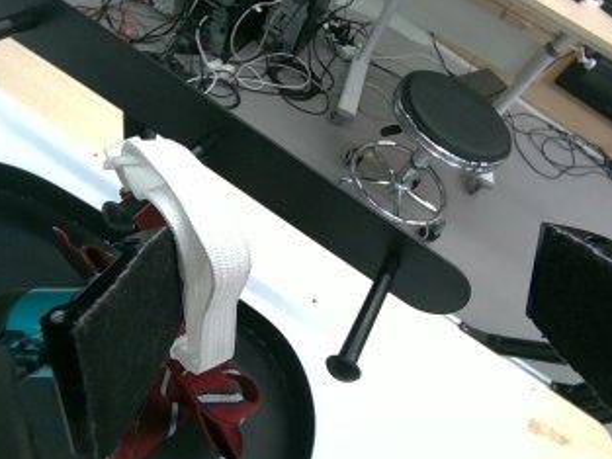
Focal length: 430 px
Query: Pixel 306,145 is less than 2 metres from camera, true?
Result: Yes
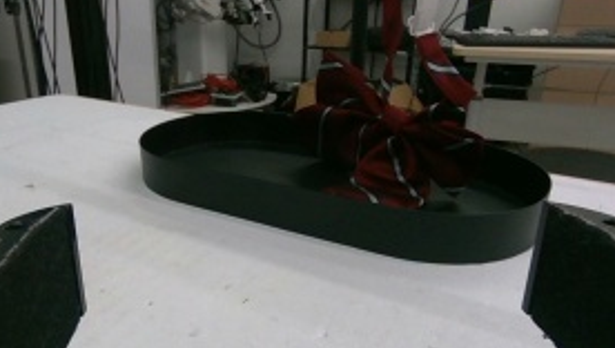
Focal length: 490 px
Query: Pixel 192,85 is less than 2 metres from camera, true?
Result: No
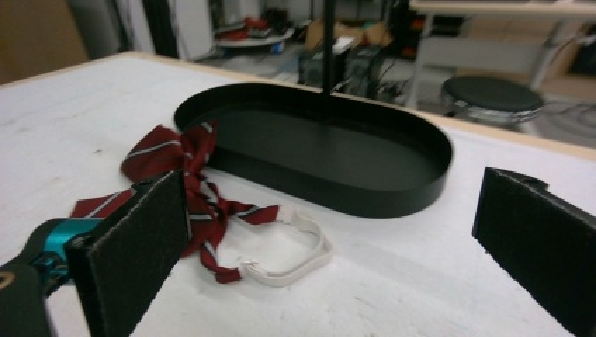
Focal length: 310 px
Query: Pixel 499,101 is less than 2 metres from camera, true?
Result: Yes
